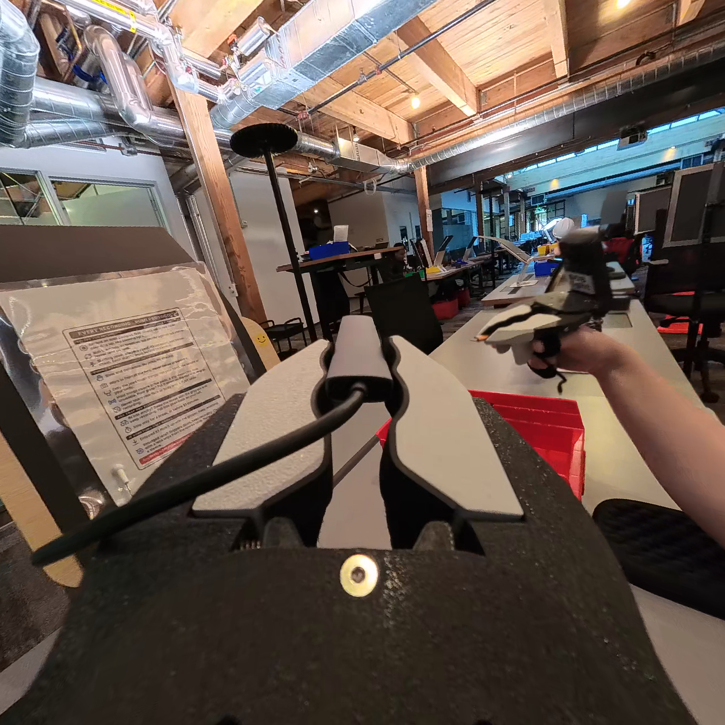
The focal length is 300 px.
* **depth at the spot at column 207, row 24:** 2.18 m.
* **depth at the spot at column 462, row 378:** 1.02 m.
* **depth at the spot at column 510, row 248:** 2.27 m.
